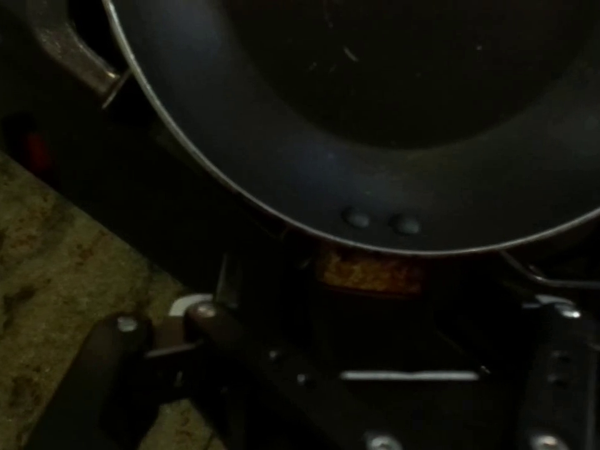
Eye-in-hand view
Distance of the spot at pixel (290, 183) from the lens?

158 millimeters

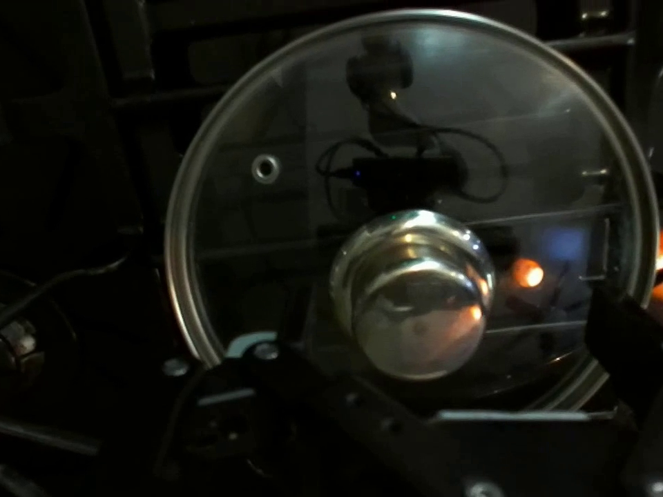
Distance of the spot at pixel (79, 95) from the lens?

226 millimeters

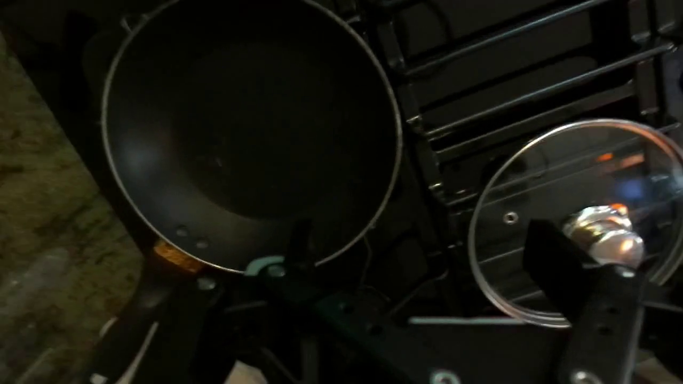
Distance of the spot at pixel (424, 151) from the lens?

344 millimeters

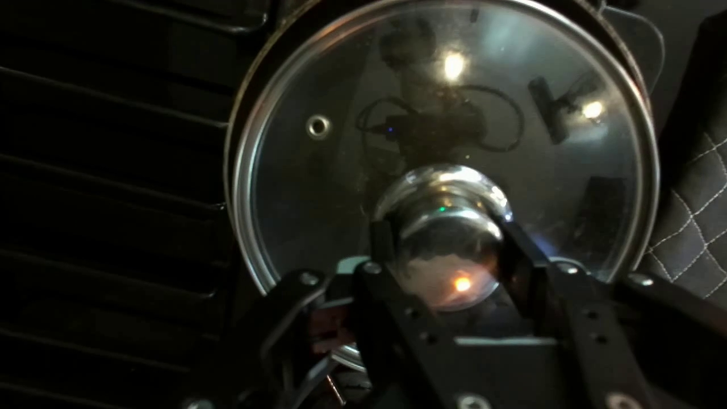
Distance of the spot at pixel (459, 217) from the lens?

155 millimeters

